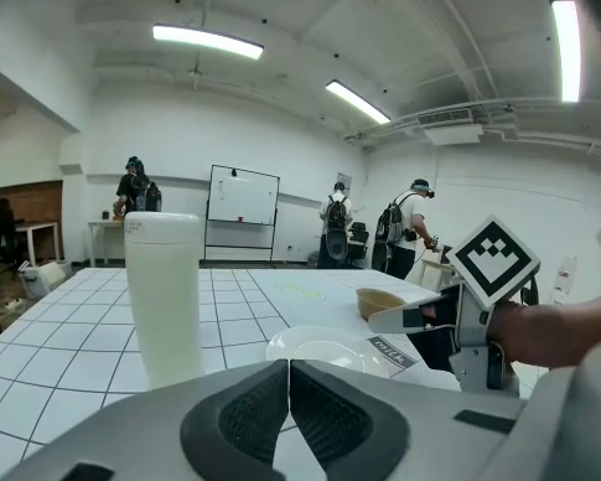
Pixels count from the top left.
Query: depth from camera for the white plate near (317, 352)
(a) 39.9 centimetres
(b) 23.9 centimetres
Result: b
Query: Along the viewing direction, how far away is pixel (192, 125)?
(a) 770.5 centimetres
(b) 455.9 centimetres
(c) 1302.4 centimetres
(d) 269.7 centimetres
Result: d
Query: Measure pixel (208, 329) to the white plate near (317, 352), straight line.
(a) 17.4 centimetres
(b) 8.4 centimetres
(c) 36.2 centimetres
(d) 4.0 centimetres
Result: a
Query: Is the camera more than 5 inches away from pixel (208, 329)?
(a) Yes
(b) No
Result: a
